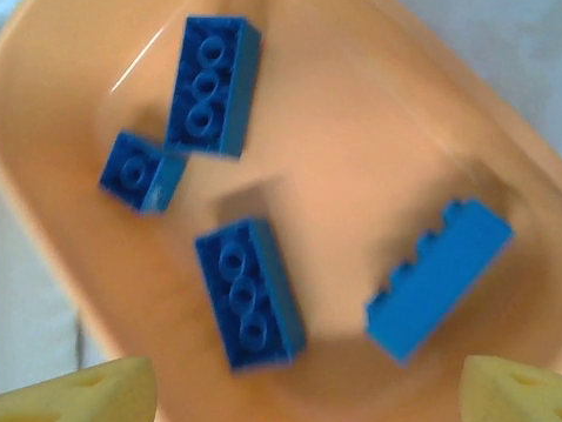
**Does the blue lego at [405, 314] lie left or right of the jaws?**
right

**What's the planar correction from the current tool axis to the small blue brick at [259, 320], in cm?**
left: 2.0 cm, down: 6.2 cm

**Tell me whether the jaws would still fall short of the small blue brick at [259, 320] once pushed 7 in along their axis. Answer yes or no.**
no

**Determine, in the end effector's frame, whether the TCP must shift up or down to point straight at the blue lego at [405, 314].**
down

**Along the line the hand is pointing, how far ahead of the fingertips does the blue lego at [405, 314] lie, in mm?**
roughly 69 mm

